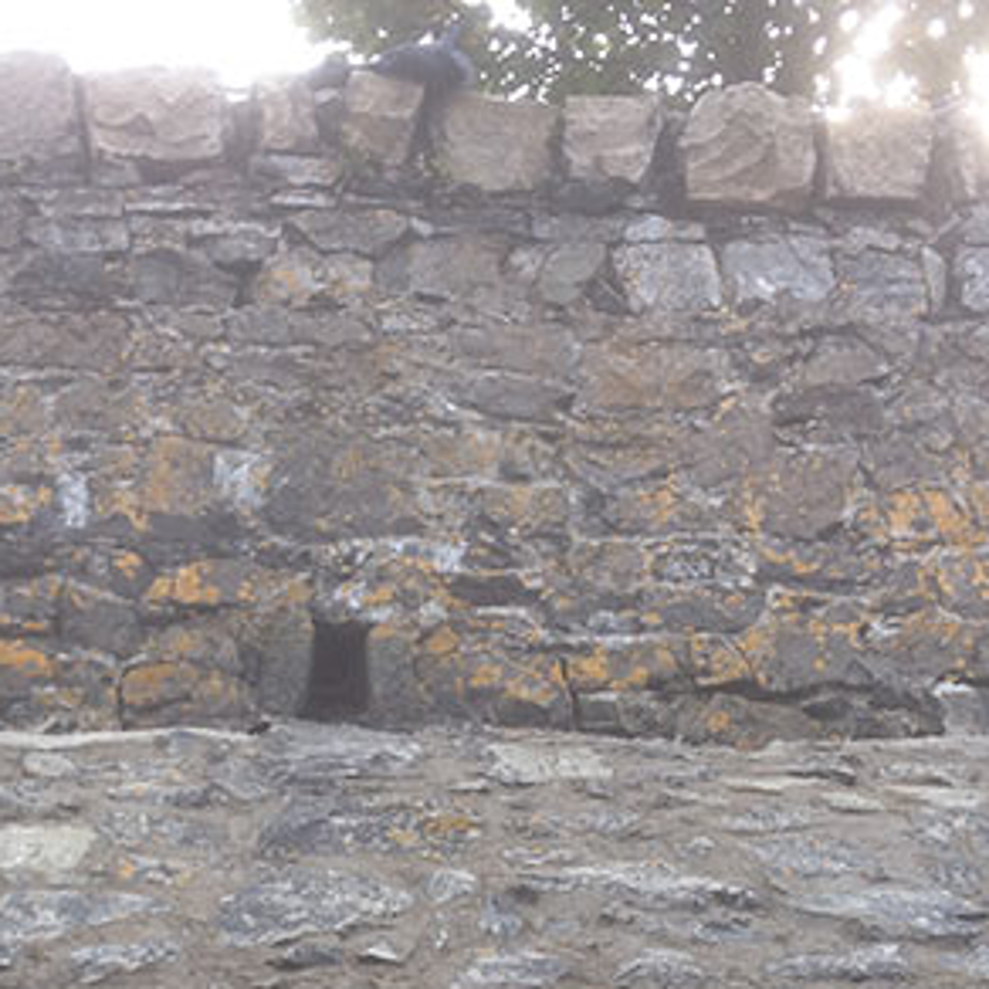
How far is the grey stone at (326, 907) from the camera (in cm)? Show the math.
Opposite edges: (219, 928), (410, 896)
True size ≈ 33.3 cm
Apparent size = √((410 - 219)² + (928 - 896)²) = 194 px
Focal length ≈ 2080 px
Distance = focal length × true size / apparent size = 2080 × 33.3 / 194 = 357.0 cm
